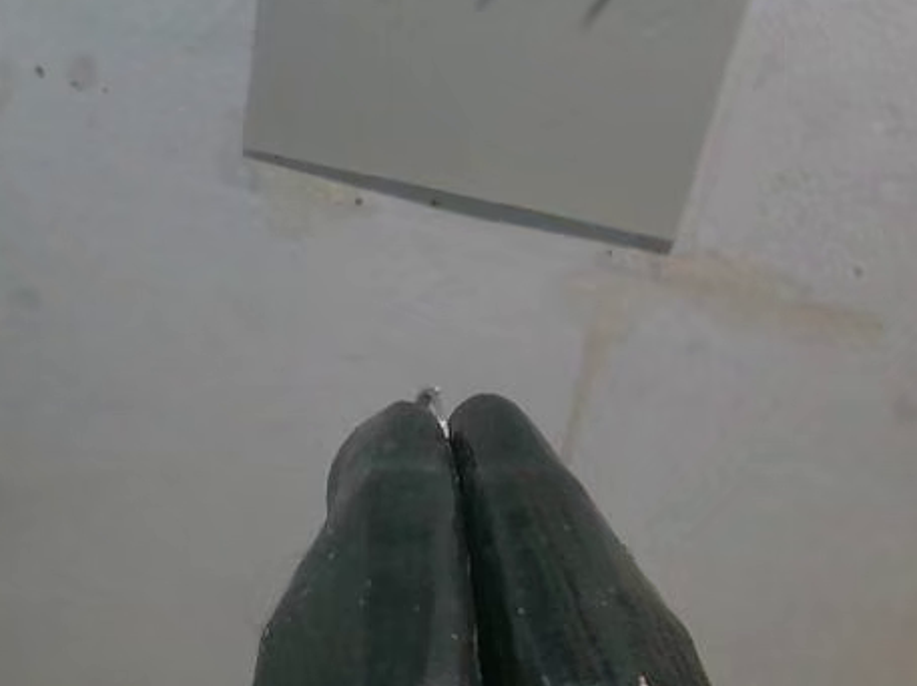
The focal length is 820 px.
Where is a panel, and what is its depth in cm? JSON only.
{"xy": [502, 69], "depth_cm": 48.3}
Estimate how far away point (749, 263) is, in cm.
46.8
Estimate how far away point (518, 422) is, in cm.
8.7
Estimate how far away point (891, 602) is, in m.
0.494
